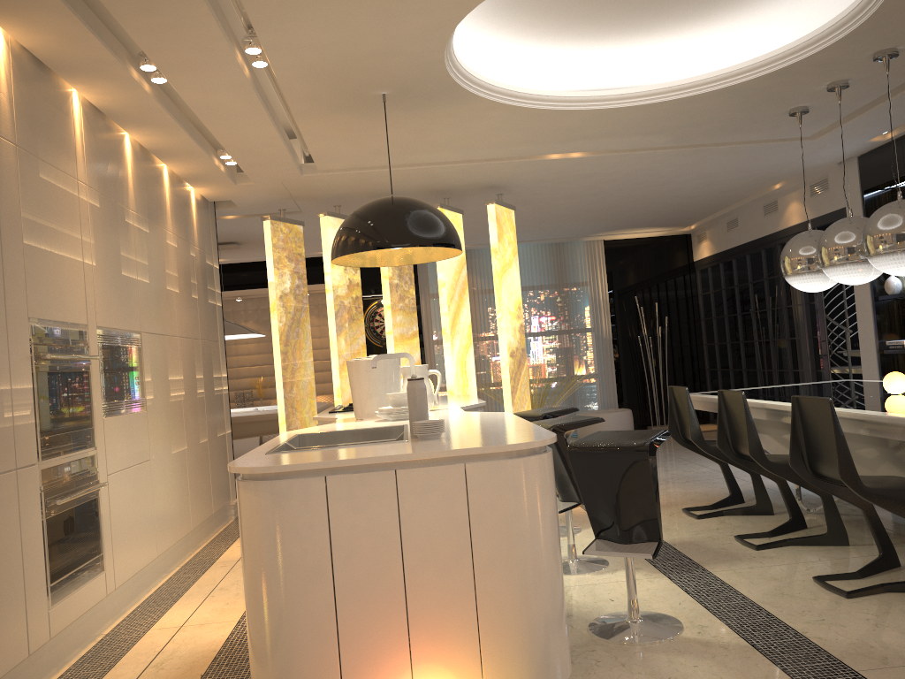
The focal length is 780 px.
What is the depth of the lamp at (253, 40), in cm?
366.9
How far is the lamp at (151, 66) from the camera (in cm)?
384.5
